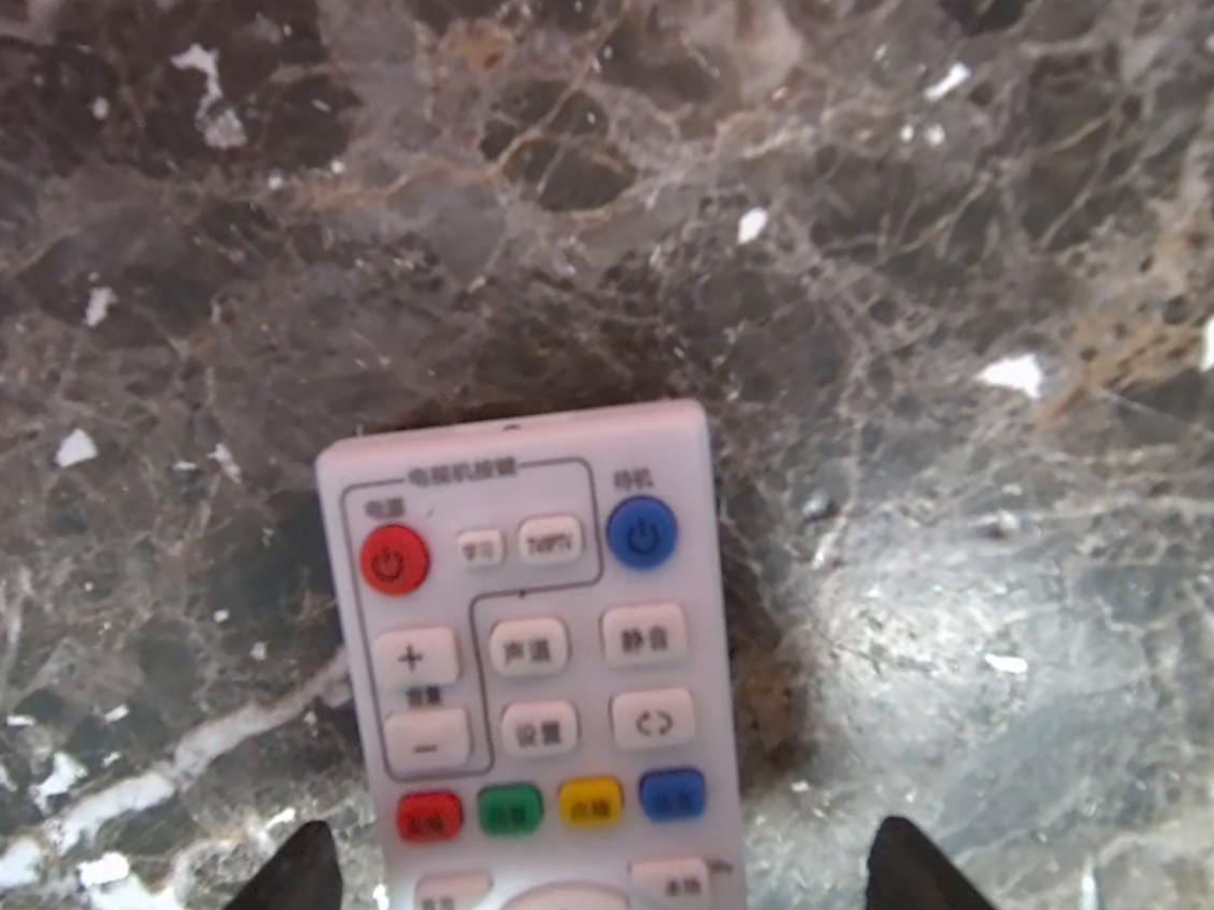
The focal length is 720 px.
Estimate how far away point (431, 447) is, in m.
0.089
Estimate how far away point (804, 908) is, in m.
0.117
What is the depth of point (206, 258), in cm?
9.9
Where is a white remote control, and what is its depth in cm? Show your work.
Position in the image: (527, 582)
Edges: (374, 794), (734, 753)
Size in pixels = √((734 - 374)² + (794 - 753)²) = 362 px
Real size ≈ 4.8 cm
Depth = focal length · real size / size in pixels = 720 · 4.8 / 362 = 9.5 cm
